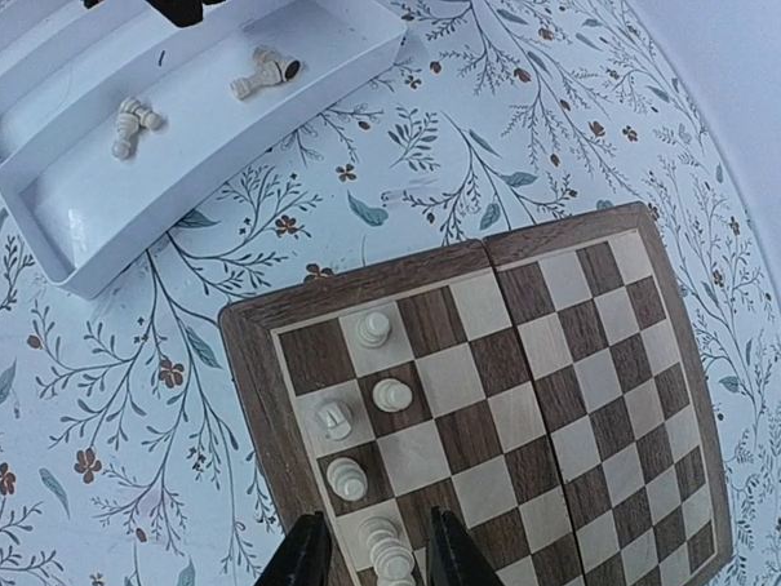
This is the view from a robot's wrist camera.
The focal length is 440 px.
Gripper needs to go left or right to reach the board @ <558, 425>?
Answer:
Right
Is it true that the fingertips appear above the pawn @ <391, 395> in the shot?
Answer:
No
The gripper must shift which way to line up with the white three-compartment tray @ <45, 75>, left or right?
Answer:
Left
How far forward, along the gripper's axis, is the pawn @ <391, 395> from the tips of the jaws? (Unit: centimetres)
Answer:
10.2cm
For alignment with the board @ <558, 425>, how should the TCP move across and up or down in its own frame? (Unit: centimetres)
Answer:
10.1cm right, 6.4cm down
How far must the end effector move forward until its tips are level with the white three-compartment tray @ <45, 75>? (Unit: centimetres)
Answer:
22.7cm
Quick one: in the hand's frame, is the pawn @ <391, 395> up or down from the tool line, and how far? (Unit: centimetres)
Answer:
3.6cm down
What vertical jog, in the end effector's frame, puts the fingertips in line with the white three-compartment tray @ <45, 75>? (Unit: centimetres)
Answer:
14.3cm up
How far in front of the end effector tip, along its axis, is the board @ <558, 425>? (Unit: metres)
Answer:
0.107m
